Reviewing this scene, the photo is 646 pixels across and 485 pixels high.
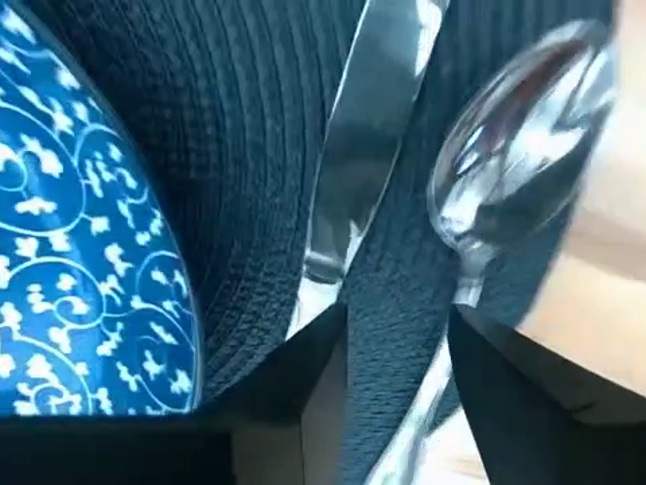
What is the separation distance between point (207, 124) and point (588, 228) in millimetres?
109

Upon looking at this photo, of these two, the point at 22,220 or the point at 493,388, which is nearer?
the point at 493,388

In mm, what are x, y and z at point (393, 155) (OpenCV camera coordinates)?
(18, -22, 110)

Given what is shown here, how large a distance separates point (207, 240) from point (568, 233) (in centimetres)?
10.4

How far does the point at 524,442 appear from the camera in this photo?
0.066m

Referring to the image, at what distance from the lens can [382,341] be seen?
0.135 m

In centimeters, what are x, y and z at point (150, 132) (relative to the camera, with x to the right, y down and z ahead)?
(-4.4, -2.8, 11.5)

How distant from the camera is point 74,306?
0.411 feet

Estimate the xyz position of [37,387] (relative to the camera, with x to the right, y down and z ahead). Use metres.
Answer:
(-0.087, 0.044, 0.138)

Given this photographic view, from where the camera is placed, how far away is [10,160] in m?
0.110

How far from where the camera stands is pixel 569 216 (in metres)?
0.116

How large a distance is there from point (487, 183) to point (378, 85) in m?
0.038

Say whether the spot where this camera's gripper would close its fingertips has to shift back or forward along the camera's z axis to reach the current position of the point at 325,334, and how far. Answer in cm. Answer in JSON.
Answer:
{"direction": "back", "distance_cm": 2.4}

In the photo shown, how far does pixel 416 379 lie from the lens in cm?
14.0

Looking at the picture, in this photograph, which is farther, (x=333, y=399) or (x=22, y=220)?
(x=22, y=220)

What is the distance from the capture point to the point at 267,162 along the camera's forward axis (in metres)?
0.116

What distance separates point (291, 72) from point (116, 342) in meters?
0.089

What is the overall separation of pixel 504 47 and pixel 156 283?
101mm

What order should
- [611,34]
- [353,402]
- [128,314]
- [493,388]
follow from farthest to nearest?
[353,402] > [128,314] > [611,34] > [493,388]

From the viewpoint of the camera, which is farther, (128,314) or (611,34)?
(128,314)

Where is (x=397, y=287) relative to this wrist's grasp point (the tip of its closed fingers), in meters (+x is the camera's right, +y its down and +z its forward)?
(0.003, -0.006, 0.019)

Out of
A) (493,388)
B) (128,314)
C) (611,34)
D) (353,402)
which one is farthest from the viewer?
(353,402)

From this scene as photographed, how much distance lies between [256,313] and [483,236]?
7.1 cm

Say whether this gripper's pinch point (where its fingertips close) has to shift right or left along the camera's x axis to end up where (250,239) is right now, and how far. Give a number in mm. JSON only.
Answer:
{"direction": "left", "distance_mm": 39}

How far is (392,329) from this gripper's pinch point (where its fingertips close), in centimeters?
2.6

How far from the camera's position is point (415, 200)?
114 millimetres

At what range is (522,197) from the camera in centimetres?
11.2
